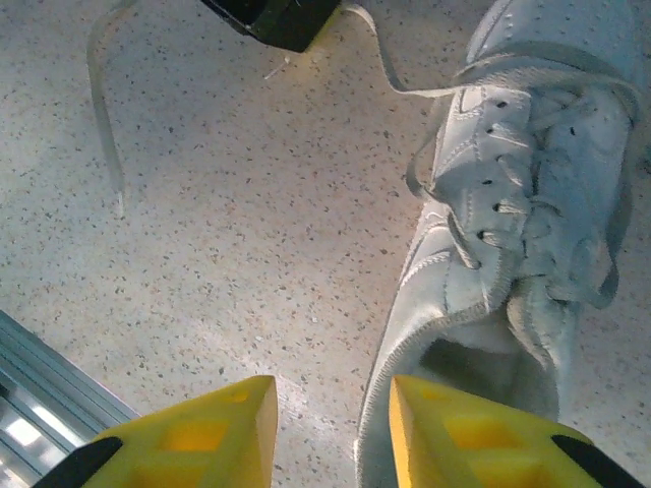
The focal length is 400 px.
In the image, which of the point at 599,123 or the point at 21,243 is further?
the point at 21,243

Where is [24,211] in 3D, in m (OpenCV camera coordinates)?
(-0.242, -0.029, 0.316)

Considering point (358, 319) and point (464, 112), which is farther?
point (358, 319)

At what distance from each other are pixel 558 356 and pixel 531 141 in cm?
8.1

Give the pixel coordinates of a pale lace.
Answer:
(416,93)

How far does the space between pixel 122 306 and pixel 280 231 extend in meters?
0.134

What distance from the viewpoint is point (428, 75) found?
0.818 ft

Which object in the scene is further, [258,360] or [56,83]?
[56,83]

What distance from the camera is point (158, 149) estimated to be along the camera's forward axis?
0.290 m

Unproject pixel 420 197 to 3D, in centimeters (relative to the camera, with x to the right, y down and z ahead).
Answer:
(5.7, -3.1, 24.4)

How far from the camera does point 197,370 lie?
0.907ft

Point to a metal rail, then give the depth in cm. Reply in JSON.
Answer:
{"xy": [25, 408], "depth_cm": 30.9}

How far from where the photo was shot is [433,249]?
0.528 feet

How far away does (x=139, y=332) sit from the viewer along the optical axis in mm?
288

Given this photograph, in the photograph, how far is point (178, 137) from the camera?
0.942 feet

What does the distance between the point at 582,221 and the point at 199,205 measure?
9.01 inches

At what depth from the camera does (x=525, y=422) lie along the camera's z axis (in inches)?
2.65

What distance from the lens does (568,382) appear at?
0.144m

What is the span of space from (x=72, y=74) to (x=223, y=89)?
0.133 m
